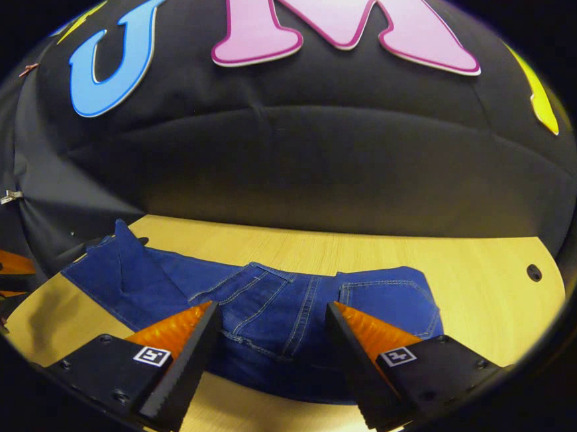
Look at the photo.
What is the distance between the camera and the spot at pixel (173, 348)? around 7.5 cm
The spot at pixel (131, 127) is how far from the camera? around 27.7 cm
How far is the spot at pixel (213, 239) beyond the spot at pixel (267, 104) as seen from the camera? around 15.7 cm
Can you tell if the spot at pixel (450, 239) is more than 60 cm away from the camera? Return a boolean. false
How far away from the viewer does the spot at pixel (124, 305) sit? around 21.1 cm
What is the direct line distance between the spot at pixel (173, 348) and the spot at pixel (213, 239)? around 32.7 cm
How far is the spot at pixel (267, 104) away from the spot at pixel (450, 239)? around 40.5 cm
